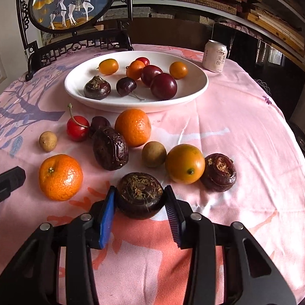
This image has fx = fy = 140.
Looking at this photo, what's the depth of the point at (115, 46)?
(1) 40 cm
(2) 76 cm
Answer:
(1) 40 cm
depth of the white plate at (78, 77)
(1) 23 cm
(2) 63 cm
(3) 38 cm
(4) 13 cm
Answer:
(1) 23 cm
From where this photo was taken, how far away is the kumquat at (185, 163)?
(1) 11 cm
(2) 6 cm
(3) 3 cm
(4) 22 cm
Answer:
(1) 11 cm
Check whether the distance from the camera to the point at (192, 49) exceeds 40 cm.
(1) Yes
(2) No
Answer:
(1) Yes
